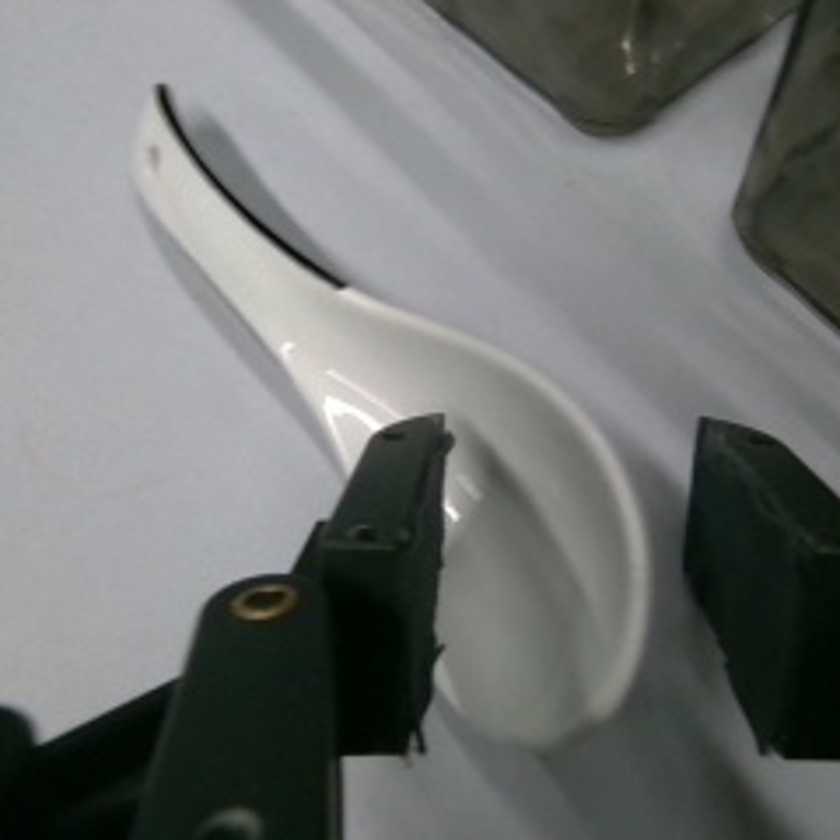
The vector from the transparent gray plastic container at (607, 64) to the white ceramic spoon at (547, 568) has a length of 8 cm.
